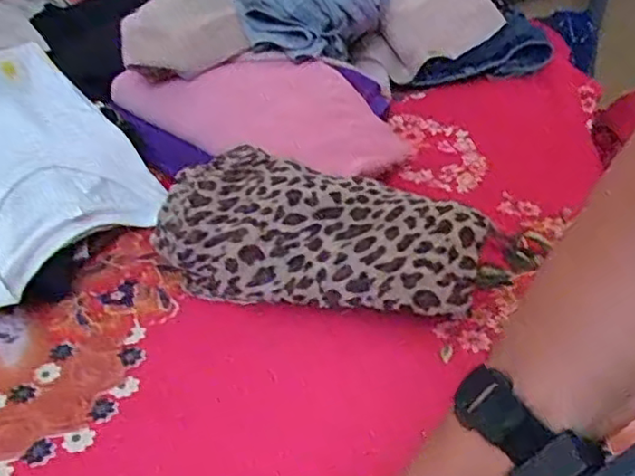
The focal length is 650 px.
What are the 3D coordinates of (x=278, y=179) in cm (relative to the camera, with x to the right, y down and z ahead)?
(-3.5, -5.2, 58.0)

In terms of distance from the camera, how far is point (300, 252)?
0.54m

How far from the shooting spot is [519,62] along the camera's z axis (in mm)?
924

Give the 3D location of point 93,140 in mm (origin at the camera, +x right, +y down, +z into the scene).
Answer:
(-206, -89, 600)

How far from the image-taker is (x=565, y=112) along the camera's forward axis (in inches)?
39.08

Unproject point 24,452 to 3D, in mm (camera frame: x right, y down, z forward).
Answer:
(-193, 141, 431)

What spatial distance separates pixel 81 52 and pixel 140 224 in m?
0.50

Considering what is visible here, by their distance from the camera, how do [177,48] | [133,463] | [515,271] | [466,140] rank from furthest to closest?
[466,140], [177,48], [515,271], [133,463]

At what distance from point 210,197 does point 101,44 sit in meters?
0.52

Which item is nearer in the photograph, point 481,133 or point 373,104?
point 373,104

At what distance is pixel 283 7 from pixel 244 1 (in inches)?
1.80

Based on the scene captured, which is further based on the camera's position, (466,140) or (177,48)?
(466,140)

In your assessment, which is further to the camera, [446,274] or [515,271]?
[515,271]

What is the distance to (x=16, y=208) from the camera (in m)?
0.53

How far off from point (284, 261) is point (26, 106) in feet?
0.91

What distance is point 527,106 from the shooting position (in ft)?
3.14

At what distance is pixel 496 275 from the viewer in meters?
0.57

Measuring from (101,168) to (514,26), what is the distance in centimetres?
62.7

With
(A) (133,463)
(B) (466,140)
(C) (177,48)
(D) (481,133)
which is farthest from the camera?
(D) (481,133)

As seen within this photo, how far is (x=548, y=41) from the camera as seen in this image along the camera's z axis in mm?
927

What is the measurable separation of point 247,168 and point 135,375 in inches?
8.10

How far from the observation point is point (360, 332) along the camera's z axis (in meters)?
0.52

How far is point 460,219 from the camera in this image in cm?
54.0
